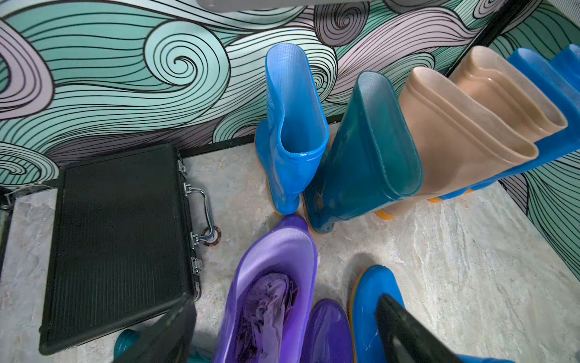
Left or right: where is the black case @ (124, 270) relative to the jaws? Answer: Left, I think.
how far ahead of the gripper tips is the black case @ (124, 270) along its axis Answer: Estimated 0.171 m.
